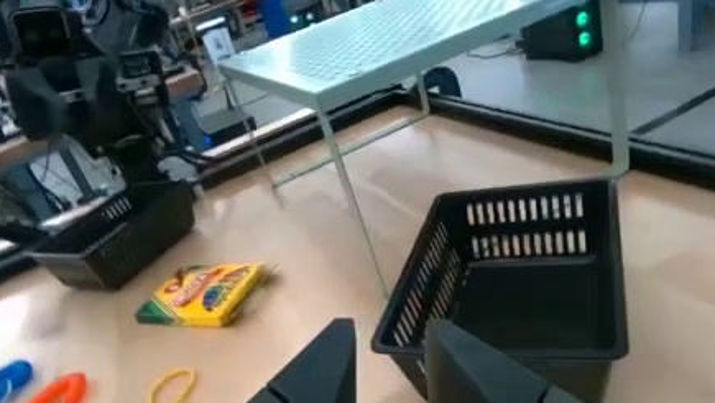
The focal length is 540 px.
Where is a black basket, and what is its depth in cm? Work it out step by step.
Position in the image: (115, 239)
Endpoints: (59, 278), (191, 192)
Apparent span = sqrt((191 - 59)^2 + (278 - 192)^2) = 158 px
Physical span ≈ 16.3 cm
Distance from the camera = focal length * physical span / apparent span = 540 * 16.3 / 158 = 55.7 cm
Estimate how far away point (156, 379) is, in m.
0.385
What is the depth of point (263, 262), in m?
0.489
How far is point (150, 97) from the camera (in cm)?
53.0
